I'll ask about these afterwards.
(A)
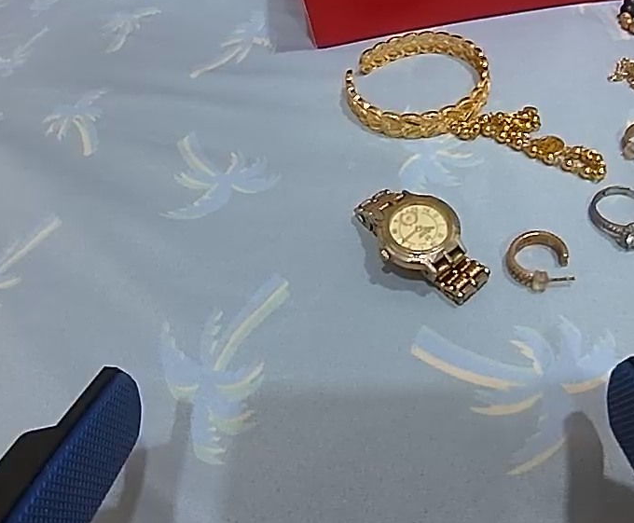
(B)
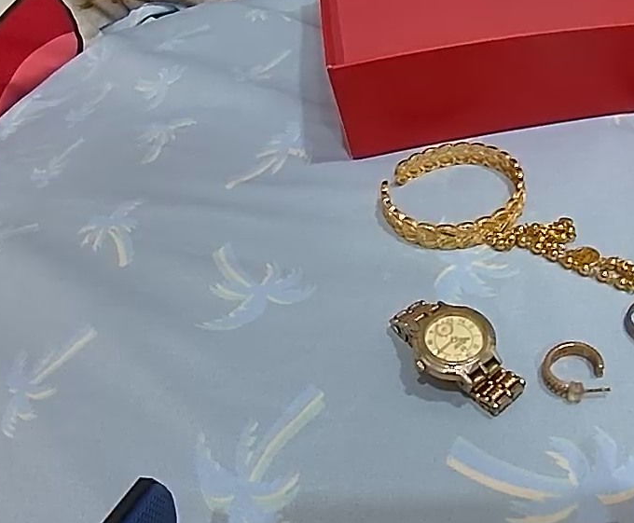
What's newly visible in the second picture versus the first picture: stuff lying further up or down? Up
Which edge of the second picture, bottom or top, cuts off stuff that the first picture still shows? Bottom
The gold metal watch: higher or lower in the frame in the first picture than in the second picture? Higher
